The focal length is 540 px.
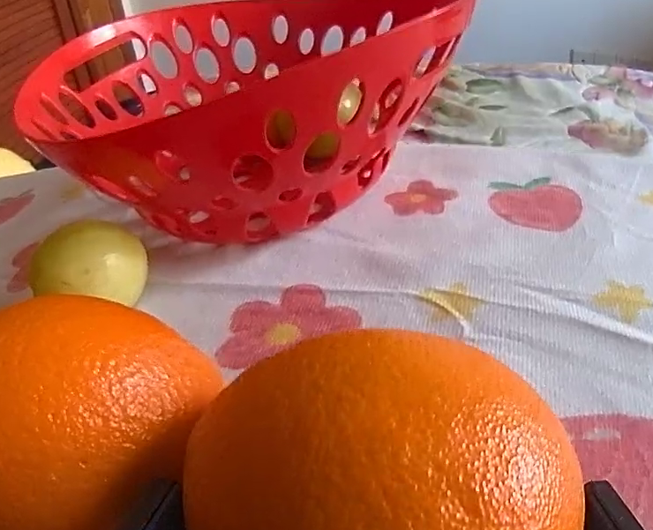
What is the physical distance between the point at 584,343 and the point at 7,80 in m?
1.201

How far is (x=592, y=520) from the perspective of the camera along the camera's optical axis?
8.6 cm

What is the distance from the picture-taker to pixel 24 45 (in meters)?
1.009

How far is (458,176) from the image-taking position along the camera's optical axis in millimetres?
290

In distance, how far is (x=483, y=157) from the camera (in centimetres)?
30.5

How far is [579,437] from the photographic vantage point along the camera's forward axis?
6.00 inches

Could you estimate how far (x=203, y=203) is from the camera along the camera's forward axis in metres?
0.223

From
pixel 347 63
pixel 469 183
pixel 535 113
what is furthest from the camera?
pixel 535 113

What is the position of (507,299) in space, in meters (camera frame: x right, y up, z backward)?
(0.072, -0.013, -0.209)

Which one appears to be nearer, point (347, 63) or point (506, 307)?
point (347, 63)

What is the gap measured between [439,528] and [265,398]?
0.119ft

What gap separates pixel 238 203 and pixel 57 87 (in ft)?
0.512

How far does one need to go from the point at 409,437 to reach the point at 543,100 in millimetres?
1123

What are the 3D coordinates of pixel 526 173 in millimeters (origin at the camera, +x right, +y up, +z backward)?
(110, 53, -286)

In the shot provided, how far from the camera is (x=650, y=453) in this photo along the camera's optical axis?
14.1 centimetres

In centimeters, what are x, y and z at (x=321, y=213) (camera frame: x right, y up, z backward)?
(-0.3, 2.5, -26.3)

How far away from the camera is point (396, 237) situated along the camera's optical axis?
0.832 ft

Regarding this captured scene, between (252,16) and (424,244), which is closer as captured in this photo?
(424,244)

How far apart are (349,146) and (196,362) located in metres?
0.115

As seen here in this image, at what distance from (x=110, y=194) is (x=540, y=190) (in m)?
0.213

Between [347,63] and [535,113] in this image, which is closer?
[347,63]

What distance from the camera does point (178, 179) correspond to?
0.670 feet

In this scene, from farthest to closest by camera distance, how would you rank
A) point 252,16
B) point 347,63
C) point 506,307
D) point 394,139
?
point 252,16 > point 394,139 > point 506,307 > point 347,63
